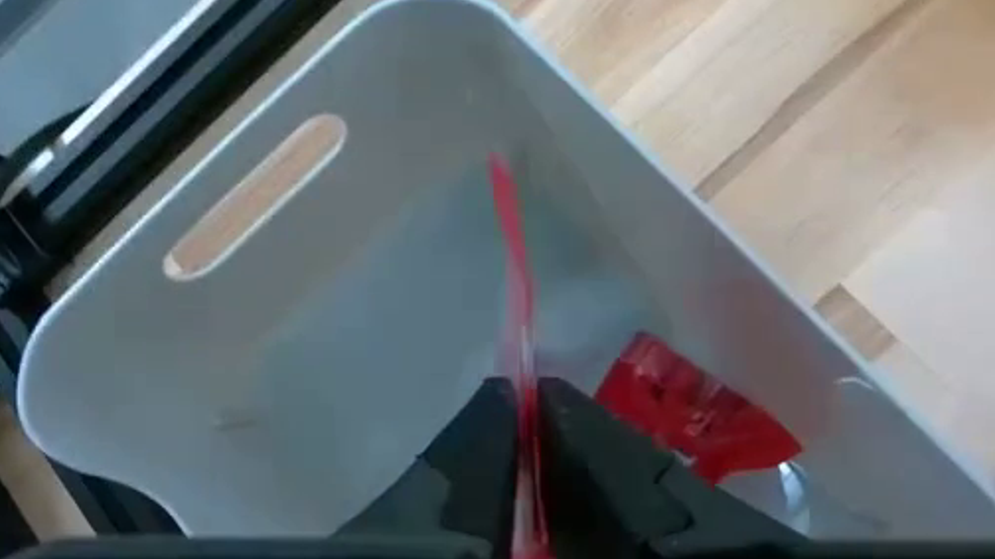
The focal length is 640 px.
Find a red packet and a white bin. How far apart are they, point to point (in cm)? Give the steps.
Red packet: at (656, 392), depth ≈ 18.7 cm
White bin: at (245, 388), depth ≈ 20.8 cm
Offset in the image plane ≈ 12.7 cm
Depth offset = 20.8 - 18.7 = 2.1 cm
Straight-line distance = sqrt(offset in the image plane^2 + depth offset^2) = sqrt(12.7^2 + 2.1^2) = 12.9 cm
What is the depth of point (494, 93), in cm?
17.3
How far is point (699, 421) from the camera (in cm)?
18.2
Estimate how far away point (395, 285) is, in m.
0.21
